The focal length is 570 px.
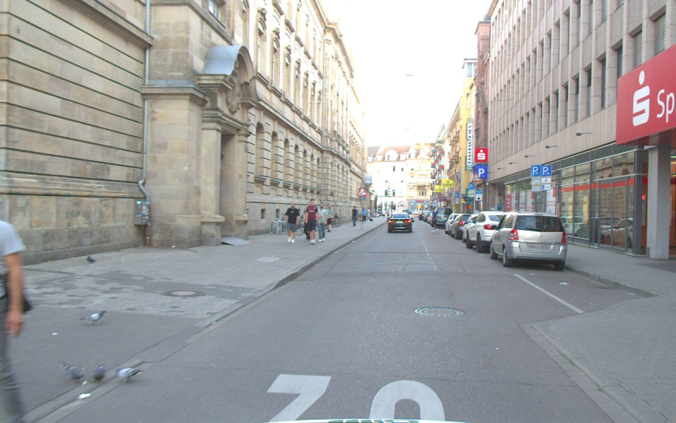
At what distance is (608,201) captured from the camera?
23494mm

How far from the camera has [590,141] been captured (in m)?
23.9

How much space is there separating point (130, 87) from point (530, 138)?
25548 mm

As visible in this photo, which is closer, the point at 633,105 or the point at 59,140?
the point at 59,140

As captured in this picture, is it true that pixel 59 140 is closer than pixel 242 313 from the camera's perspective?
No

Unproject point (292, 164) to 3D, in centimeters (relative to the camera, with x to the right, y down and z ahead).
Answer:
(-343, -277, 3826)

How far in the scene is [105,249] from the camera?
51.8 ft

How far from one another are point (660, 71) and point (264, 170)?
2034 centimetres

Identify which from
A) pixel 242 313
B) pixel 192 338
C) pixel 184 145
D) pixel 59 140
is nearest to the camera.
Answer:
pixel 192 338

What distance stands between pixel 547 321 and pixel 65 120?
12261 mm

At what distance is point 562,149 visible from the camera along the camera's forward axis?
28.3 meters

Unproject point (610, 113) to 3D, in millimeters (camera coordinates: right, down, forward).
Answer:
(10210, -3445, 21734)

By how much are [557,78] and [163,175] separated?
21168 millimetres

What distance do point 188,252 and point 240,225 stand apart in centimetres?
583

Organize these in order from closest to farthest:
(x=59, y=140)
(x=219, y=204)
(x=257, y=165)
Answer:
(x=59, y=140)
(x=219, y=204)
(x=257, y=165)

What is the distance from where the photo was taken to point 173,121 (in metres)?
18.4

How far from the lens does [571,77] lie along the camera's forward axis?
2705 centimetres

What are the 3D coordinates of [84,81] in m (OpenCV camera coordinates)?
(-6.89, -3.20, 15.12)

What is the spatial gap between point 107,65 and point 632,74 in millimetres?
15259

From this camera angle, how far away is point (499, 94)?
47.4 meters

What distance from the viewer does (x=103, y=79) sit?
16.1 meters

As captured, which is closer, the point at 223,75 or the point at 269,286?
the point at 269,286

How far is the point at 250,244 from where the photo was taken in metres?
21.3
